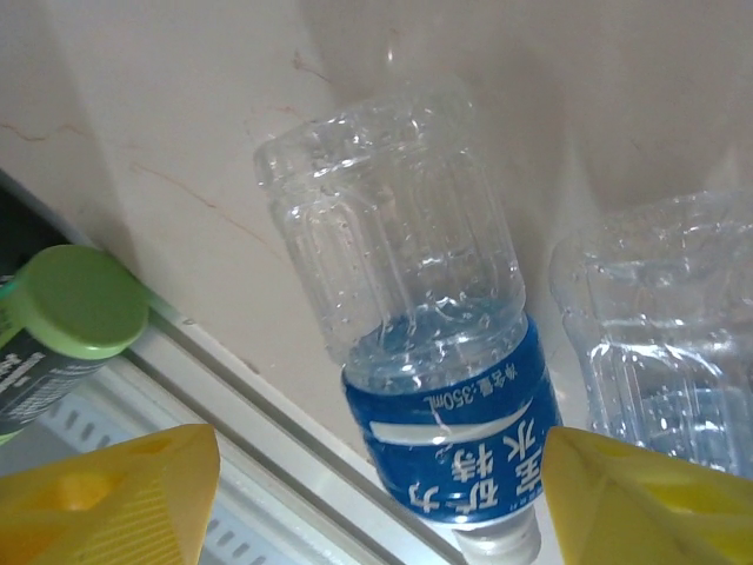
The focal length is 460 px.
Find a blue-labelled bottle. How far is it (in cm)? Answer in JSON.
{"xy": [468, 440], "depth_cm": 12.1}
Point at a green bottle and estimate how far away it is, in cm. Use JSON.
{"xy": [74, 308], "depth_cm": 17.6}
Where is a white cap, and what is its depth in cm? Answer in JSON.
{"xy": [508, 542], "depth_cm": 15.2}
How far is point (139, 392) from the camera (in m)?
0.235
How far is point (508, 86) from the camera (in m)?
0.142
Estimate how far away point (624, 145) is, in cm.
14.1
